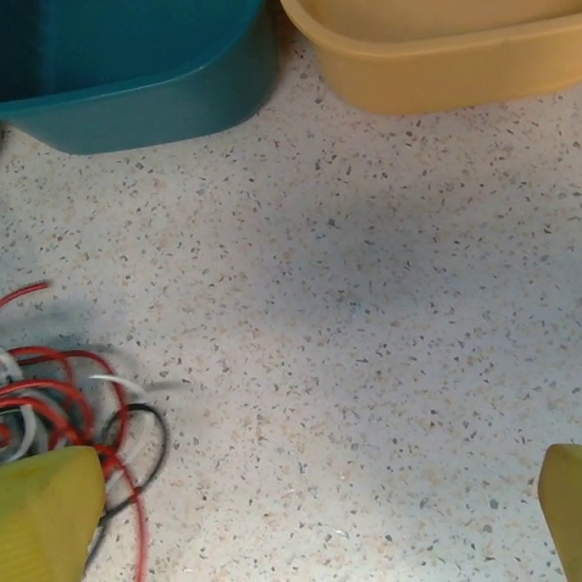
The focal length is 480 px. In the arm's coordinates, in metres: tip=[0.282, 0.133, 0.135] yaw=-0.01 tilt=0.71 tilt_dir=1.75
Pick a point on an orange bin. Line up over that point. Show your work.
Orange bin: at (470, 45)
Where the gripper would land: (365, 435)
Error right in the picture ~ 0.048 m
Error up in the picture ~ 0.137 m
Picture right, in the arm's axes = (cos(yaw), sin(yaw)) = (cos(-0.01), sin(-0.01)) = (1.000, -0.010)
Picture up, in the arm's axes = (-sin(yaw), cos(yaw)) = (0.010, 1.000)
Move = error right * picture right + error up * picture up = 0.048 * (1.000, -0.010) + 0.137 * (0.010, 1.000) = (0.049, 0.137) m
New position = tip + move = (0.282, 0.133) + (0.049, 0.137) = (0.331, 0.270) m
Length of the move = sqrt(0.049**2 + 0.137**2) = 0.145 m
Lined up to begin with (within 0.02 m)? 0.145 >= 0.02, so no
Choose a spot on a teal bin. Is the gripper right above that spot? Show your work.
Teal bin: at (104, 57)
Where the gripper would land: (365, 435)
Error right in the picture ~ -0.140 m
Error up in the picture ~ 0.209 m
Picture right, in the arm's axes = (cos(yaw), sin(yaw)) = (cos(-0.01), sin(-0.01)) = (1.000, -0.010)
Picture up, in the arm's axes = (-sin(yaw), cos(yaw)) = (0.010, 1.000)
Move = error right * picture right + error up * picture up = -0.140 * (1.000, -0.010) + 0.209 * (0.010, 1.000) = (-0.138, 0.210) m
New position = tip + move = (0.282, 0.133) + (-0.138, 0.210) = (0.144, 0.343) m
Length of the move = sqrt((-0.138)**2 + 0.210**2) = 0.251 m
Lined up (within 0.02 m)? 0.251 >= 0.02, so no
